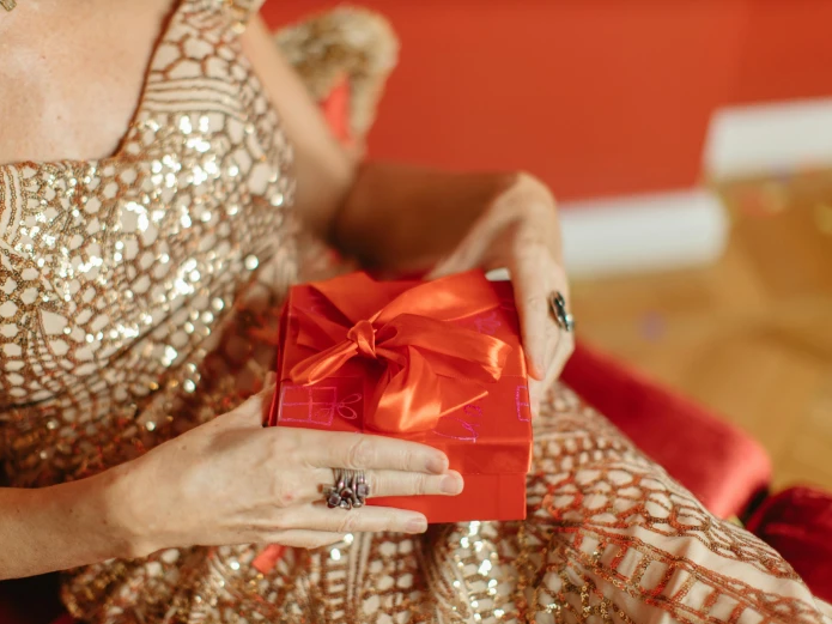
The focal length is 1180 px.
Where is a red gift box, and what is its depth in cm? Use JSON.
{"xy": [416, 380], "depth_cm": 58.0}
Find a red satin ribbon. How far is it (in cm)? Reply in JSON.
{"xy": [405, 344], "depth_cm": 59.9}
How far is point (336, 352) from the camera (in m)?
0.60
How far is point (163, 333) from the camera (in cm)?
69.7
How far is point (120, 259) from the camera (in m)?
0.66
